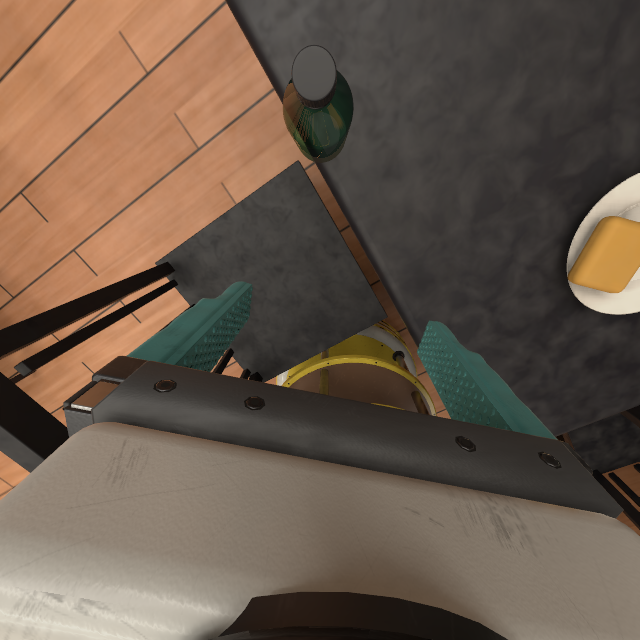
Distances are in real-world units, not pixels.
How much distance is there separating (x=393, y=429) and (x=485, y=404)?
2.51 inches

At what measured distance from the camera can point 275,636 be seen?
30 mm

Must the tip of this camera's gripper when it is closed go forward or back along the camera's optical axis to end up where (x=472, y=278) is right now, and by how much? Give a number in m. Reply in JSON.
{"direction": "forward", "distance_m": 0.294}

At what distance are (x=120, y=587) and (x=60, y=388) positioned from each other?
2.00 meters

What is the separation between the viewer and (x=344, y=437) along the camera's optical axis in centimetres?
6.3

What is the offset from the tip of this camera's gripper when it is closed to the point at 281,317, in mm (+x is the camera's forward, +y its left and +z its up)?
(644, 120, 7)

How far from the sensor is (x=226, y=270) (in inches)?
30.72

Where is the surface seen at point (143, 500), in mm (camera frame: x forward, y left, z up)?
(43, 26, -27)

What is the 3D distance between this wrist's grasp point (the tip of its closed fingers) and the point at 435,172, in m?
0.35

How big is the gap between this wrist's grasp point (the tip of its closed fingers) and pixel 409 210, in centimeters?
32.8

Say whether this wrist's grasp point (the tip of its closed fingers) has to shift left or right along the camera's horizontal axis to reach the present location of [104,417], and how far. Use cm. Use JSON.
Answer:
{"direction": "left", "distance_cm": 5.3}

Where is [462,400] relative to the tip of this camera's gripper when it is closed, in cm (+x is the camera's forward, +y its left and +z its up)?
(-5.9, -5.1, -3.5)

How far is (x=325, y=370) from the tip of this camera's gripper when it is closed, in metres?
0.72

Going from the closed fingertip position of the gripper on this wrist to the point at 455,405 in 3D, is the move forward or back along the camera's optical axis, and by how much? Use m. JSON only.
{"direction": "back", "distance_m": 0.054}

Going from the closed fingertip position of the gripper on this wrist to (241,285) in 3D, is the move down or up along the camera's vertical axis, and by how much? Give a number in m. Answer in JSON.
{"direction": "up", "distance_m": 0.020}

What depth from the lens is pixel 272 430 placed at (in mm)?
61

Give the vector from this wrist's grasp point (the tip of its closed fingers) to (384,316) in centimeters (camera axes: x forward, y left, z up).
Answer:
(63.5, -17.0, 0.9)

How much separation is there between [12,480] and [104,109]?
7.179 feet

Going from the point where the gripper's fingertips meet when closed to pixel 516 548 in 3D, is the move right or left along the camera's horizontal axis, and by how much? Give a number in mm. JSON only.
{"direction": "right", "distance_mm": 21}

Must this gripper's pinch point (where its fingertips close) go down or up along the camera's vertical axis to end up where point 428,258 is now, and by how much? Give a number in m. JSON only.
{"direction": "up", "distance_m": 0.098}
